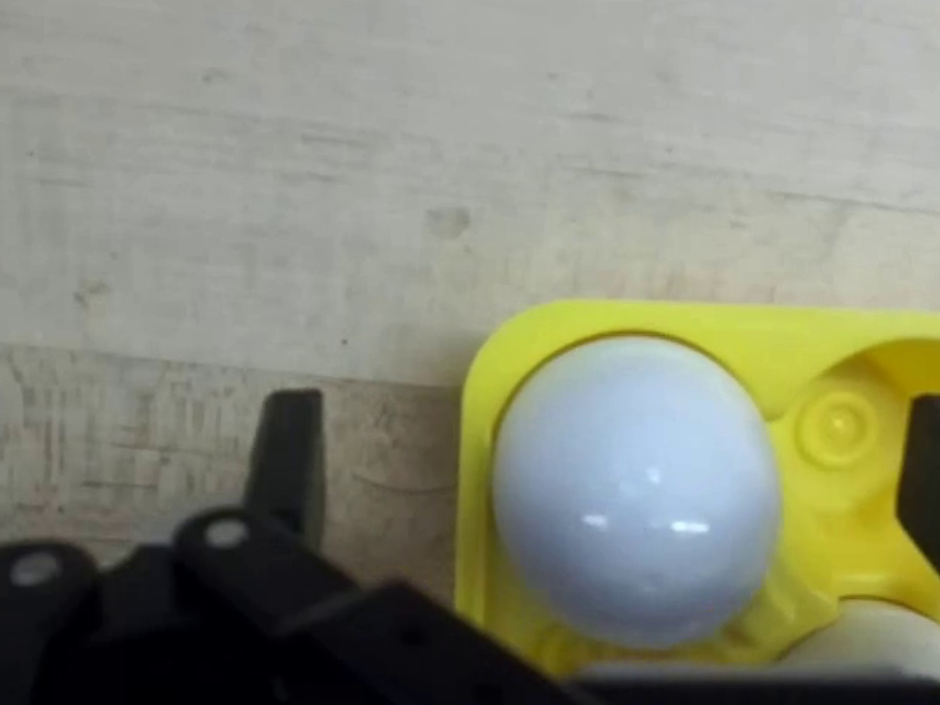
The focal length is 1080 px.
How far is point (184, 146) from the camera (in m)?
0.19
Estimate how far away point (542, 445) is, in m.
0.16
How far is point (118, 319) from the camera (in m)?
0.20
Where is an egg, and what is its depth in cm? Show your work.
Location: (633, 448)
Edge pixels: (492, 492), (779, 492)
Span in pixels = 779 - 492 = 287 px
Physical span ~ 4.2 cm
Depth = focal length * physical span / span in pixels = 1080 * 4.2 / 287 = 15.8 cm
